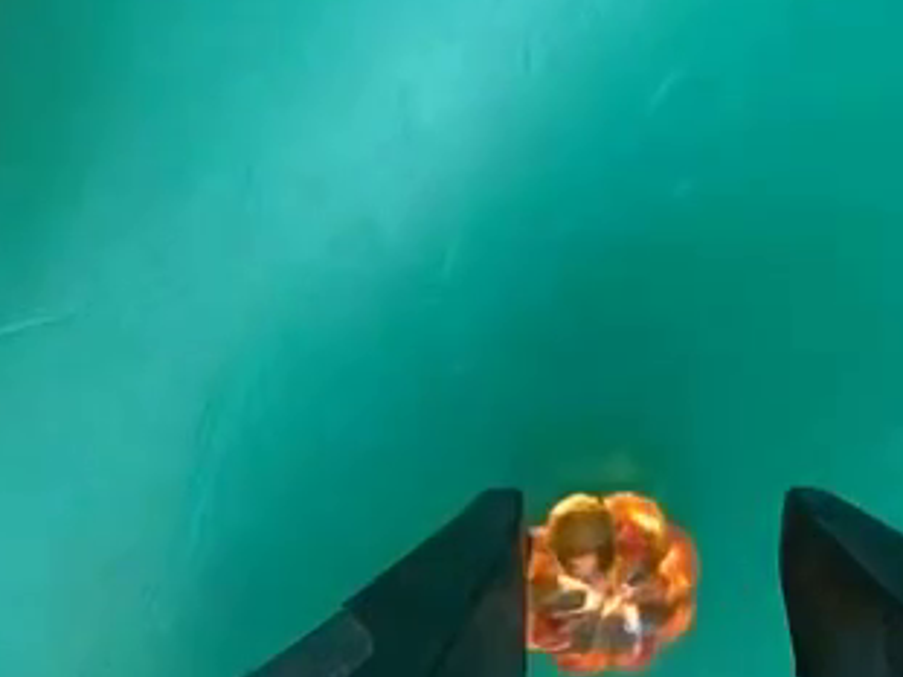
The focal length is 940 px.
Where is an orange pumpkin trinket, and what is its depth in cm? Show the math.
Position in the image: (611, 579)
Edges: (611, 492), (611, 672)
Size in the image = 672 - 492 = 180 px
Physical size ~ 2.1 cm
Depth = focal length * physical size / size in the image = 940 * 2.1 / 180 = 11.0 cm
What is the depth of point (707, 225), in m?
0.117
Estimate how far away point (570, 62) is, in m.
0.112
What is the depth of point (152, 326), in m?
0.114
